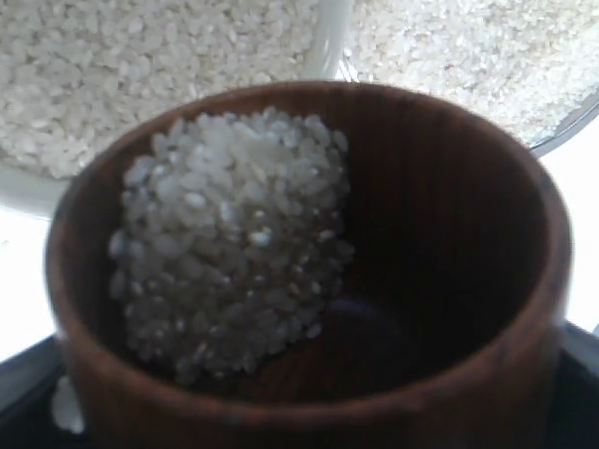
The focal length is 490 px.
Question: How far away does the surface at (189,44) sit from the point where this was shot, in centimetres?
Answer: 13.3 centimetres

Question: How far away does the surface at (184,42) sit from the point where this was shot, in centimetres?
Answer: 13.3 centimetres

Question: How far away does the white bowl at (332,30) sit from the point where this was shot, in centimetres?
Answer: 14.9 centimetres

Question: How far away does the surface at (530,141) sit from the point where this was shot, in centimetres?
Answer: 24.3 centimetres

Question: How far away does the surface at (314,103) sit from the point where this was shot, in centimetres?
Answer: 10.3 centimetres

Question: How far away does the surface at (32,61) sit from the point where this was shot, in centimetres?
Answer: 12.1 centimetres

